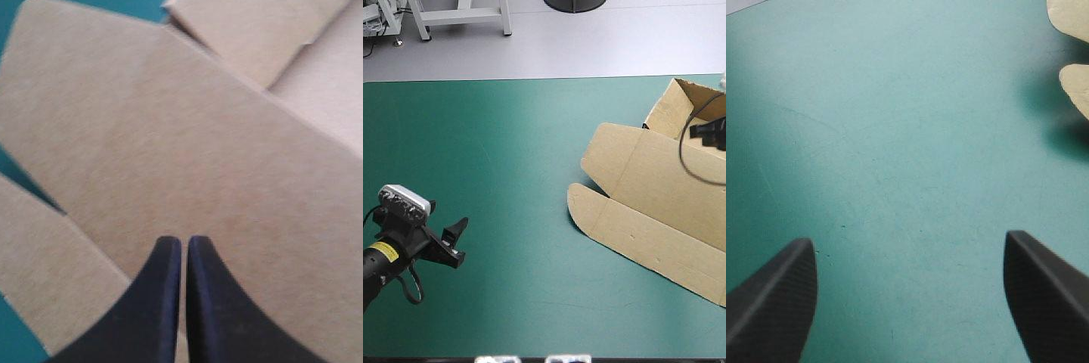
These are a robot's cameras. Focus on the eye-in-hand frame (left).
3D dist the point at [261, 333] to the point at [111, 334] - 0.026 m.
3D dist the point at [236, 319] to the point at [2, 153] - 0.376 m.
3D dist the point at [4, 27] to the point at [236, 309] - 0.441 m.
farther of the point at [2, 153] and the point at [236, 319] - The point at [2, 153].
